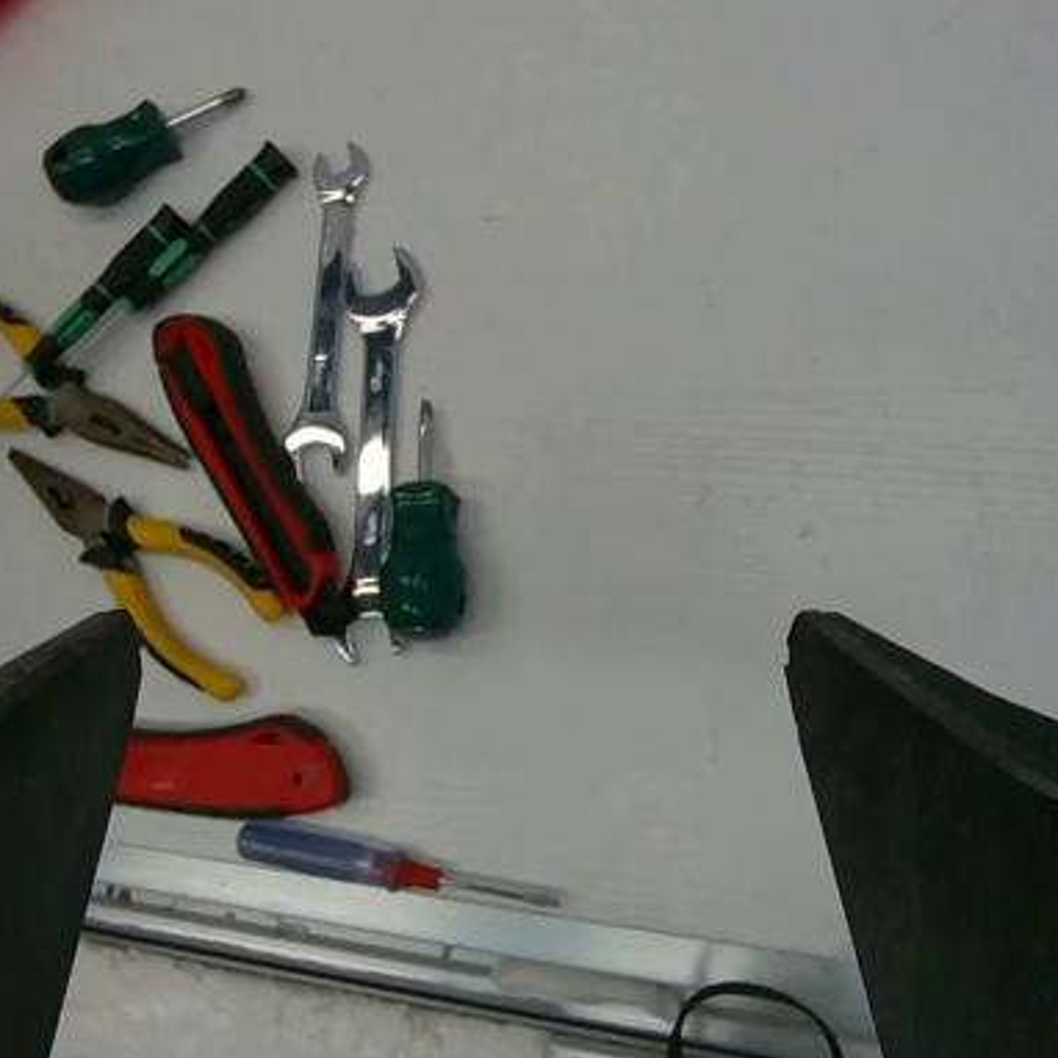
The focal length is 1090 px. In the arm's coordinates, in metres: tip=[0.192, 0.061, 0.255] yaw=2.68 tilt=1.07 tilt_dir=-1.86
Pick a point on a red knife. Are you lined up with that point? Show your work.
Red knife: at (222, 768)
Going straight down, the gripper lands at: (679, 673)
Offset right in the picture ≈ -0.176 m
Offset up in the picture ≈ -0.034 m
Picture right, in the arm's axes = (cos(yaw), sin(yaw)) = (cos(2.68), sin(2.68)) = (-0.895, 0.445)
Picture up, in the arm's axes = (-sin(yaw), cos(yaw)) = (-0.445, -0.895)
Move = offset right × picture right + offset up × picture up = -0.176 × (-0.895, 0.445) + (-0.034) × (-0.445, -0.895) = (0.173, -0.048) m
New position = tip + move = (0.192, 0.061) + (0.173, -0.048) = (0.365, 0.013) m
Distance to move = √(0.173² + (-0.048)²) = 0.180 m
Lined up (within 0.02 m)? 0.180 ≥ 0.02, so no
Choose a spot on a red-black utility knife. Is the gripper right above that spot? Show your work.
Red-black utility knife: at (245, 463)
Going straight down, the gripper lands at: (679, 673)
Offset right in the picture ≈ -0.169 m
Offset up in the picture ≈ 0.087 m
Picture right, in the arm's axes = (cos(yaw), sin(yaw)) = (cos(2.68), sin(2.68)) = (-0.895, 0.445)
Picture up, in the arm's axes = (-sin(yaw), cos(yaw)) = (-0.445, -0.895)
Move = offset right × picture right + offset up × picture up = -0.169 × (-0.895, 0.445) + 0.087 × (-0.445, -0.895) = (0.113, -0.153) m
New position = tip + move = (0.192, 0.061) + (0.113, -0.153) = (0.305, -0.092) m
Distance to move = √(0.113² + (-0.153)²) = 0.190 m
Lined up (within 0.02 m)? 0.190 ≥ 0.02, so no
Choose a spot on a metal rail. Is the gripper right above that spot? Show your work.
Metal rail: at (405, 962)
Going straight down, the gripper lands at: (679, 673)
Offset right in the picture ≈ -0.109 m
Offset up in the picture ≈ -0.107 m
Picture right, in the arm's axes = (cos(yaw), sin(yaw)) = (cos(2.68), sin(2.68)) = (-0.895, 0.445)
Picture up, in the arm's axes = (-sin(yaw), cos(yaw)) = (-0.445, -0.895)
Move = offset right × picture right + offset up × picture up = -0.109 × (-0.895, 0.445) + (-0.107) × (-0.445, -0.895) = (0.145, 0.047) m
New position = tip + move = (0.192, 0.061) + (0.145, 0.047) = (0.337, 0.108) m
Distance to move = √(0.145² + 0.047²) = 0.152 m
Lined up (within 0.02 m)? 0.152 ≥ 0.02, so no
